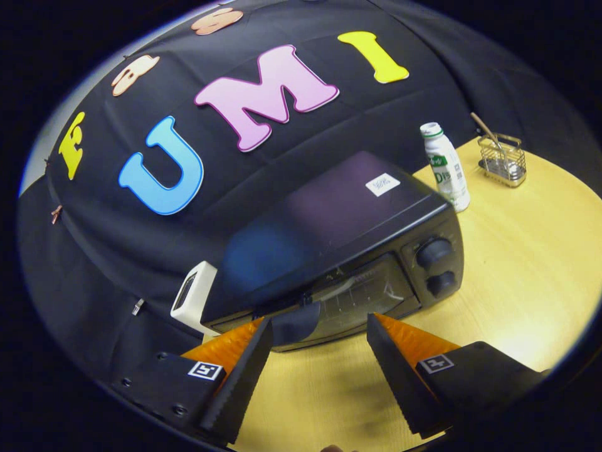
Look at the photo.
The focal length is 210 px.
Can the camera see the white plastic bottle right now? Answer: Yes.
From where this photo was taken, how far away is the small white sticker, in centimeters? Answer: 19.9
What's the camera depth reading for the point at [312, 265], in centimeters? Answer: 17.4
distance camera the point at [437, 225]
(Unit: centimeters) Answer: 13.5
